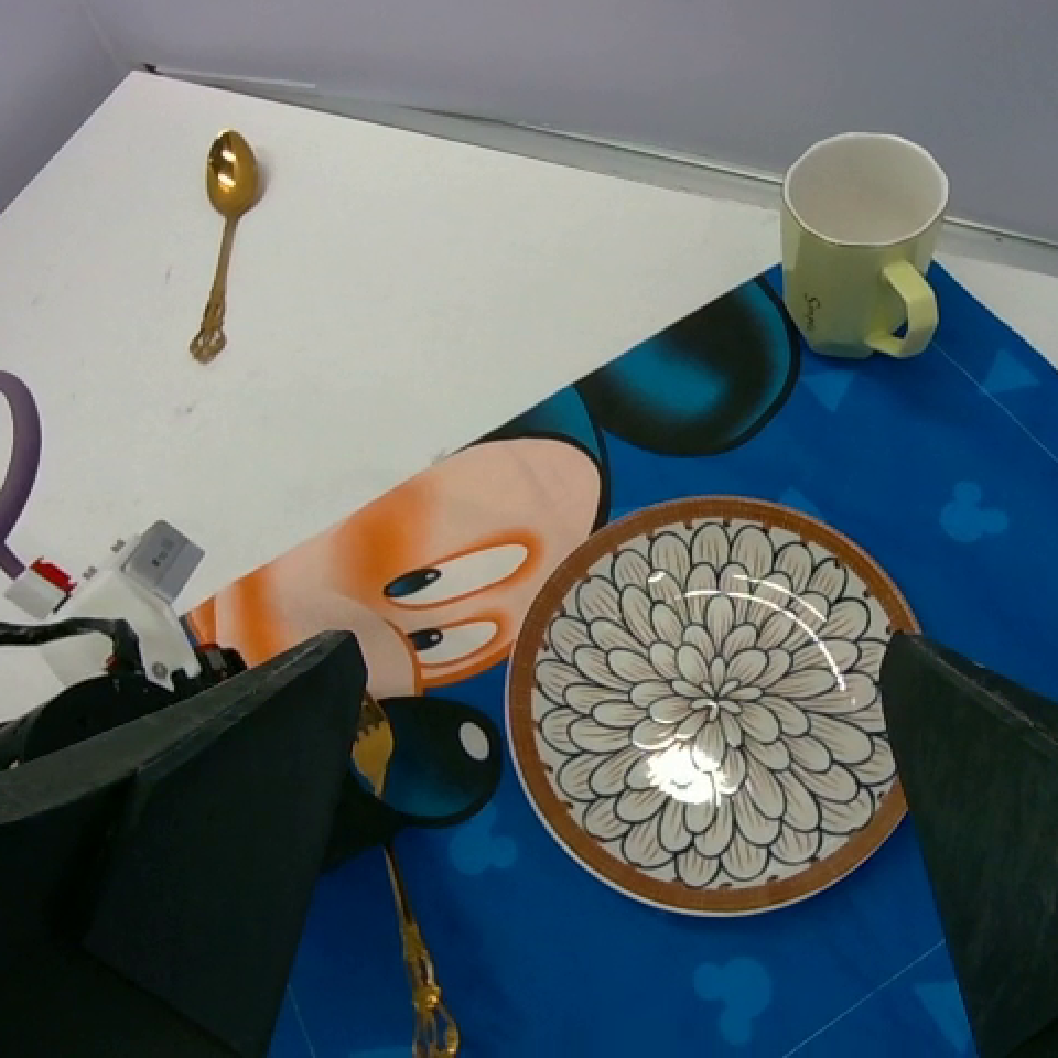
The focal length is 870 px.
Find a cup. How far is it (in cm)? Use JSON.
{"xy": [867, 192], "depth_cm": 46.7}
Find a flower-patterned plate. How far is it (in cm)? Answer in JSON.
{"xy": [699, 737], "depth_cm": 43.4}
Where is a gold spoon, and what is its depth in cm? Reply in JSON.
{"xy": [234, 181], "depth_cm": 65.7}
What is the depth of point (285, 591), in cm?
51.0
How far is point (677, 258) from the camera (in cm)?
58.6
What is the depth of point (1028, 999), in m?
0.09
